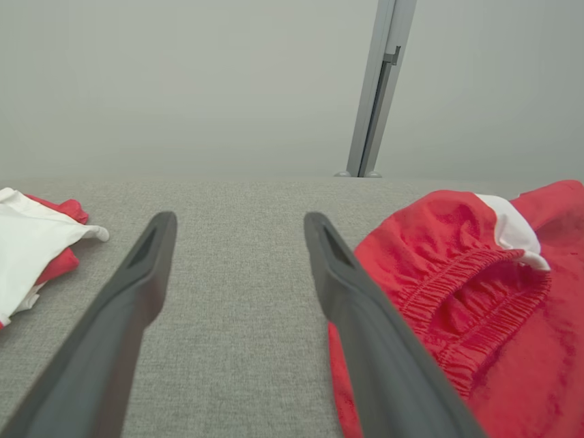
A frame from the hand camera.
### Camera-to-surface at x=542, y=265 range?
22.3 centimeters

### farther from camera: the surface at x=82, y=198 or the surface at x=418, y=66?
the surface at x=418, y=66

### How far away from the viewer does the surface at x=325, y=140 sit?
71.6 centimeters

